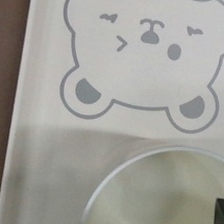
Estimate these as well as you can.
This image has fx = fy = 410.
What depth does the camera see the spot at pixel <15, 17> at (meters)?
About 0.23 metres
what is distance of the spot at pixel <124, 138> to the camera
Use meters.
About 0.24 metres
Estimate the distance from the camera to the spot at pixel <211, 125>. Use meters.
About 0.24 metres
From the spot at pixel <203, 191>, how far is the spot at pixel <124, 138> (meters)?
About 0.06 metres
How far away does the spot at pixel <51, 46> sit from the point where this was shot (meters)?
About 0.23 metres
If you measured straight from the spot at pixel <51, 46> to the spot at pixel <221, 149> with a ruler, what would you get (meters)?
About 0.12 metres
